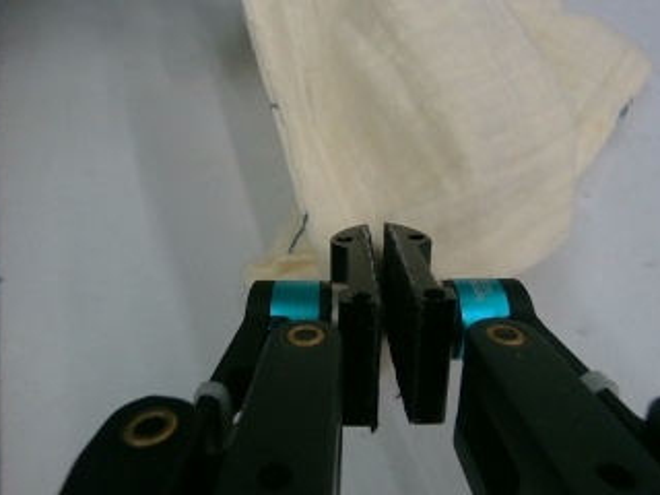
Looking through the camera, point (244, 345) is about 77 millimeters away.
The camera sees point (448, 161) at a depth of 154 millimeters.
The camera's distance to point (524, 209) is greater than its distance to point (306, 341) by 98 millimeters.
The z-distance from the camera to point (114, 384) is 156 millimeters.
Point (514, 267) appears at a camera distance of 164 millimeters.
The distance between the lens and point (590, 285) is 157 millimeters.
